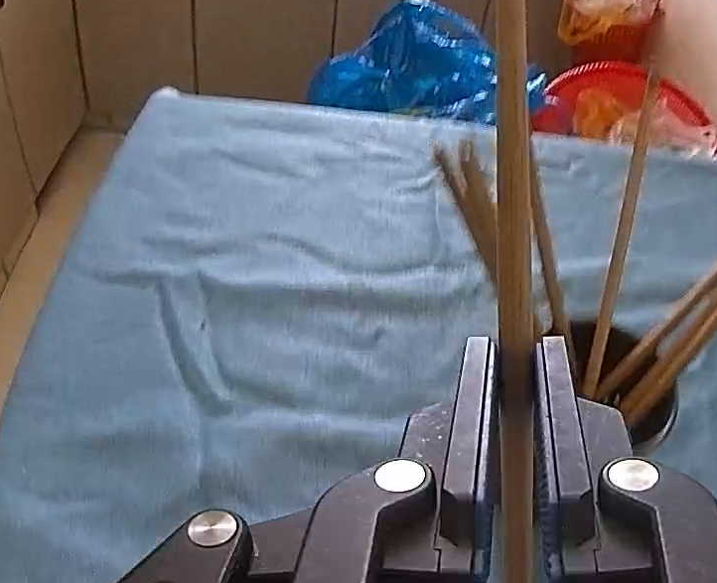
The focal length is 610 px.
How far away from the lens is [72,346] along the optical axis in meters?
0.379

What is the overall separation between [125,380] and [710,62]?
1048 mm

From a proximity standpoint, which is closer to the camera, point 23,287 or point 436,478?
point 436,478

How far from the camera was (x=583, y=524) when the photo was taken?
0.072 metres

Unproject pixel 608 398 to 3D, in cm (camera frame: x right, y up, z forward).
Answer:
(12.6, -5.9, 29.5)

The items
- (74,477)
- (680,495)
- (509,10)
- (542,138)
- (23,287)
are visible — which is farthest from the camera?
(23,287)

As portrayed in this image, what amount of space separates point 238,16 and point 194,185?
1083mm

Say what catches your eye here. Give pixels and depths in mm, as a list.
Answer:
- wooden chopstick (514, 172): 121 mm
- dark round holder (646, 410): 277 mm
- blue cloth (284, 291): 425 mm

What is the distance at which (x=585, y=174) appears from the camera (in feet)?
1.767

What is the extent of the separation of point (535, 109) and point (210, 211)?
0.489 m

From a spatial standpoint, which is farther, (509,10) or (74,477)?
(74,477)

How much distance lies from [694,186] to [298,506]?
48.7 cm

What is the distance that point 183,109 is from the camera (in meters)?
0.554

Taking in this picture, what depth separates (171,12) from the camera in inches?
54.50

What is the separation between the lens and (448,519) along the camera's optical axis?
7.9 cm

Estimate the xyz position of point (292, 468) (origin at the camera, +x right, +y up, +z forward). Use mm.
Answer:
(-41, -101, 342)

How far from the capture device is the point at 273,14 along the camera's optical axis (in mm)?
1377

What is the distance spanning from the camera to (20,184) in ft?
4.317
